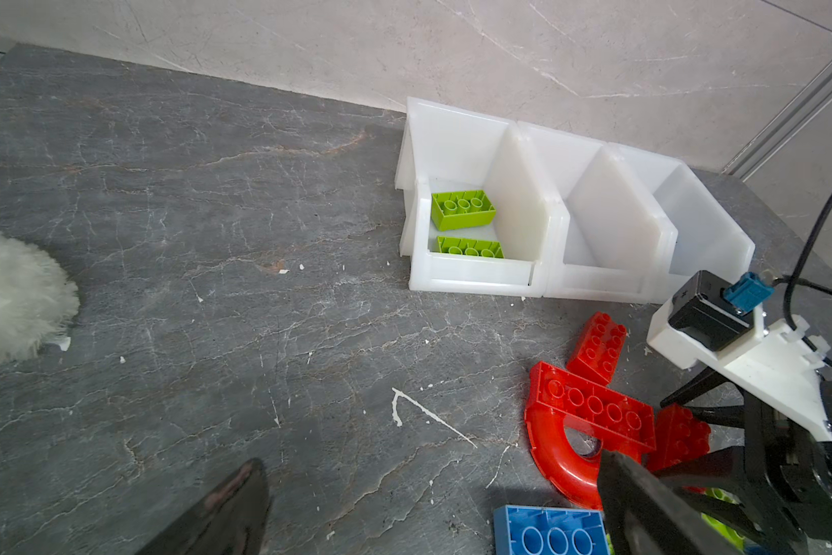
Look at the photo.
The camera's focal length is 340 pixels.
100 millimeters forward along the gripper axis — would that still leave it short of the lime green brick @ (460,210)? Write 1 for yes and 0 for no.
1
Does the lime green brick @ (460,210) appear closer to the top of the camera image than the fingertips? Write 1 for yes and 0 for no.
1
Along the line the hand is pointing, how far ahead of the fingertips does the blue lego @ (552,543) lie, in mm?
55 millimeters
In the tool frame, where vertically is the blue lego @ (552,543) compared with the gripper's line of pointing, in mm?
128 millimeters down
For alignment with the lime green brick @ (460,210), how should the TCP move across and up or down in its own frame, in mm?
27 millimeters to the right, 1 millimeter up
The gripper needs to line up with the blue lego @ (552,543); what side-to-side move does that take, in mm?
69 millimeters to the right
